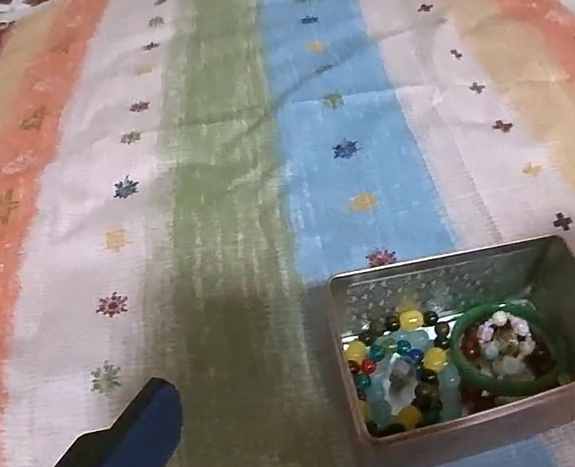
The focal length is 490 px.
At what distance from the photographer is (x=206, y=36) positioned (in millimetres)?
540

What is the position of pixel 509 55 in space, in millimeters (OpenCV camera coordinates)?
(231, -195, 466)

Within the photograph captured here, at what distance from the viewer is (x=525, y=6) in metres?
0.547

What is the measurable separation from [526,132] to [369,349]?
0.252 meters

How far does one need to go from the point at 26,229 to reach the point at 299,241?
0.773 feet

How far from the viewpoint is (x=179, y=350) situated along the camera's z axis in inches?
11.65

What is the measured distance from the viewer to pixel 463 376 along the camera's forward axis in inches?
10.16

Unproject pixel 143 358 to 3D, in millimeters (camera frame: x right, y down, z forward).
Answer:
(-92, 76, 294)

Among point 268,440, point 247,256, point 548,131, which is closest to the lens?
point 268,440

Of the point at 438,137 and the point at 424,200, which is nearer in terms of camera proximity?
the point at 424,200

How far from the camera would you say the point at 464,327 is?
280mm

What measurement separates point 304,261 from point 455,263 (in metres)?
0.111

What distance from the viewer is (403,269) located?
0.251 meters

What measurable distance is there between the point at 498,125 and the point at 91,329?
0.367 meters

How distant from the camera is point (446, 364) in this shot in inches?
10.56

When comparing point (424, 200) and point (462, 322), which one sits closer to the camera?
point (462, 322)

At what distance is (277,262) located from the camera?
1.100 ft

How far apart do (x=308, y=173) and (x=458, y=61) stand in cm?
21.4

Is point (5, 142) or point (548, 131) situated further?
point (5, 142)

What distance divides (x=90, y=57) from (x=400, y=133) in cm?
39.3

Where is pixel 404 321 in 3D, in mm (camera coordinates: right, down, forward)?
(69, 53, 286)

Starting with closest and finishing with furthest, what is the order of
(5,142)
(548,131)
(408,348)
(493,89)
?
(408,348)
(548,131)
(493,89)
(5,142)

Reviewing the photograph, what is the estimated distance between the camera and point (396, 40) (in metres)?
0.488
